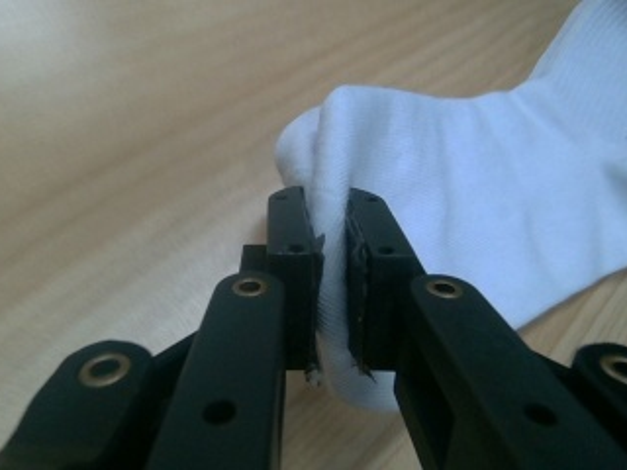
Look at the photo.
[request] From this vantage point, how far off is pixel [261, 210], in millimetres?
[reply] Estimated at 147 millimetres.
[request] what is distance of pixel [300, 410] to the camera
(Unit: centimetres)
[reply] Somewhere near 11.9 centimetres.
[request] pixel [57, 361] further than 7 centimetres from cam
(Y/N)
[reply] Y
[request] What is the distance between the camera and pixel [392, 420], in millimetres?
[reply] 122 millimetres from the camera.
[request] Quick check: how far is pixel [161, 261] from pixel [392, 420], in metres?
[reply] 0.083 metres or so.
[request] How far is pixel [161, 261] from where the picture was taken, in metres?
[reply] Somewhere near 0.130 metres.
